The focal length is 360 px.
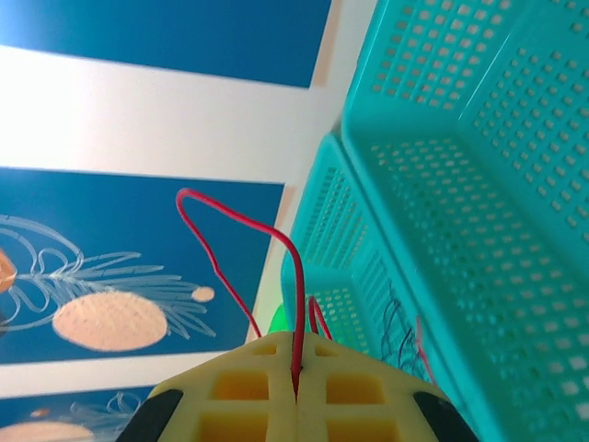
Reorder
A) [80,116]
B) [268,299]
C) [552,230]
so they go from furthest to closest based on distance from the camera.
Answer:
[268,299] > [80,116] > [552,230]

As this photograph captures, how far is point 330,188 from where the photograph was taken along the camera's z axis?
16.75 inches

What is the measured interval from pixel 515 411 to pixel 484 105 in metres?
0.238

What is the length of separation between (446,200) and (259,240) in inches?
11.52

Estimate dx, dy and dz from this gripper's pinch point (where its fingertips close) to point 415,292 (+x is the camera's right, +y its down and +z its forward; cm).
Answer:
(7.6, 1.1, 13.2)

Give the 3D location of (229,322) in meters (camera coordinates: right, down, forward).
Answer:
(-0.112, 0.181, 0.643)

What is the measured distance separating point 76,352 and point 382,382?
2.321ft

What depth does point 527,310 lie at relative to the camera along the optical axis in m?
0.214

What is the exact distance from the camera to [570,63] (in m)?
0.239

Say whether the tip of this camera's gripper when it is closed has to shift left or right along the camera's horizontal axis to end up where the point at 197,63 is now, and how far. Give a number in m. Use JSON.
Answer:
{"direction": "left", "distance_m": 0.090}

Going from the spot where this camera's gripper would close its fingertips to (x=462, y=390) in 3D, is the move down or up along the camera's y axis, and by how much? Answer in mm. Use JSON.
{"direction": "down", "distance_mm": 55}

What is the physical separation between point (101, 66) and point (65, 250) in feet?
0.831

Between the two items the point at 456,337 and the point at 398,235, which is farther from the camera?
the point at 398,235

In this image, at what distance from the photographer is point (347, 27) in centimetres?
33.9

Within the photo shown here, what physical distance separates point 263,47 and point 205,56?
0.179 feet

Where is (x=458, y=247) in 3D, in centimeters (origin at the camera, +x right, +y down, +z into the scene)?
(11.3, 1.8, 24.6)

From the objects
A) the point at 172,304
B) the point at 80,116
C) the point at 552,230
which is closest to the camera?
the point at 552,230

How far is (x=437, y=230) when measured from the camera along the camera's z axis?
0.255m

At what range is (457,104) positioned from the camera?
1.061 feet

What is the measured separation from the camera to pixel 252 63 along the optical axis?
1.133ft

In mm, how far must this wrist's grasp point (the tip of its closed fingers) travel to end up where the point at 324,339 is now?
12

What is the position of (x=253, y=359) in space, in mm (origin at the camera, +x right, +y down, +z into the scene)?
(-8, 29, 74)

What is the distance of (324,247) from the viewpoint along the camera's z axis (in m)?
0.499

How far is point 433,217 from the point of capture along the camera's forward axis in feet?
0.869

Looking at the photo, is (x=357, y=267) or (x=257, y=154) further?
(x=357, y=267)

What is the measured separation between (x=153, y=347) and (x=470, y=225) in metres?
0.595

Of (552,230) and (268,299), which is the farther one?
(268,299)
